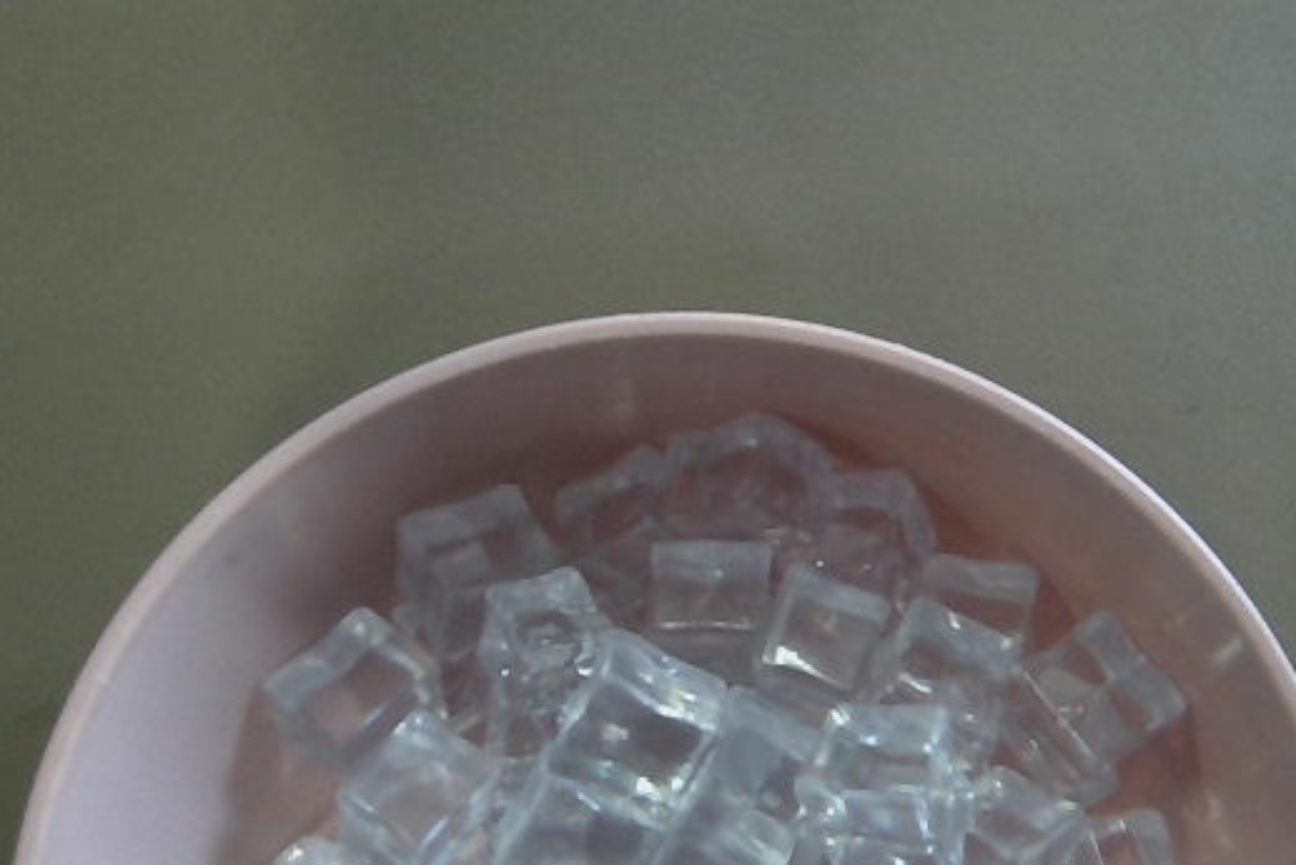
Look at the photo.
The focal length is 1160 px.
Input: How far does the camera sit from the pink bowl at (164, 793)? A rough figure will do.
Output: 8 inches
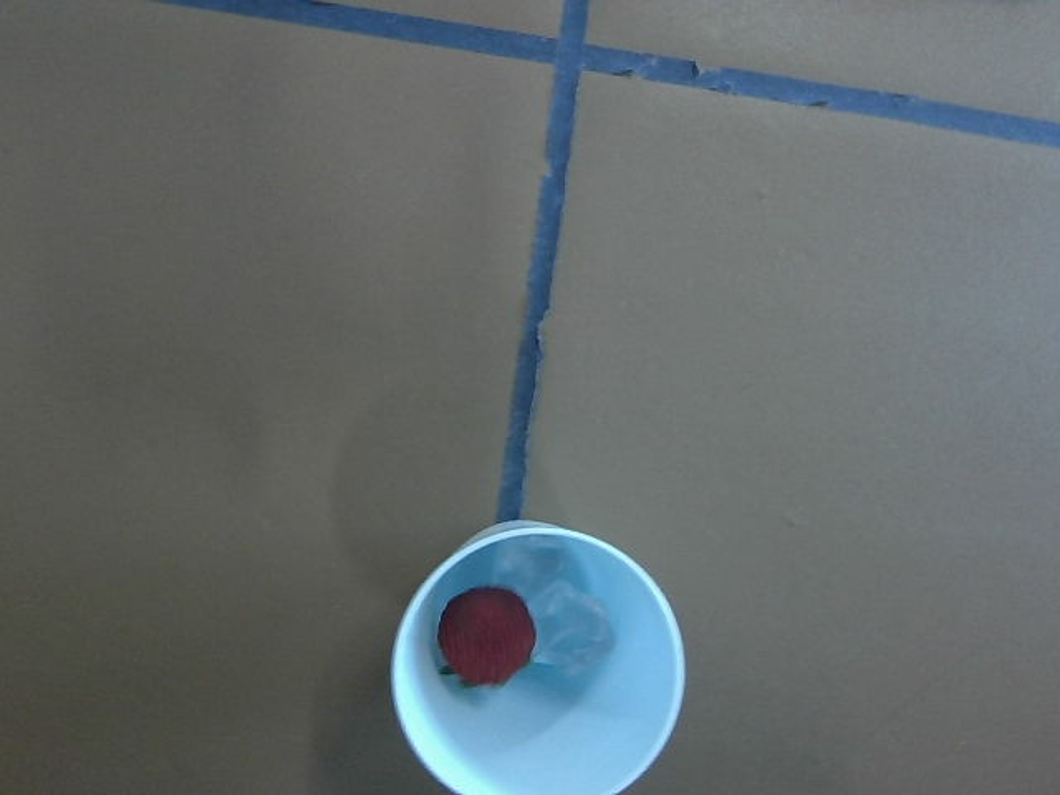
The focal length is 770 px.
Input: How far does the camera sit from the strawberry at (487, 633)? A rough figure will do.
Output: 10 inches
